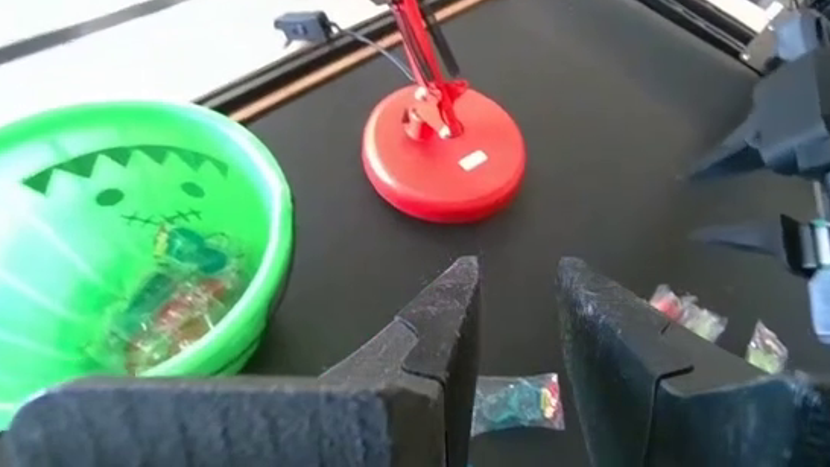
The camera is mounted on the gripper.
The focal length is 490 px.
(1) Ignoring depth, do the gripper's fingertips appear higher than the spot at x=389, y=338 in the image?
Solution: yes
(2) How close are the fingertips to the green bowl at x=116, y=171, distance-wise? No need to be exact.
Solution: 0.29 m
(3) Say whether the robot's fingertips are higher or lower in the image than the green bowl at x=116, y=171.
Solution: lower
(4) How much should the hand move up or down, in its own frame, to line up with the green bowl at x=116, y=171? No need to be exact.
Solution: 0.03 m down
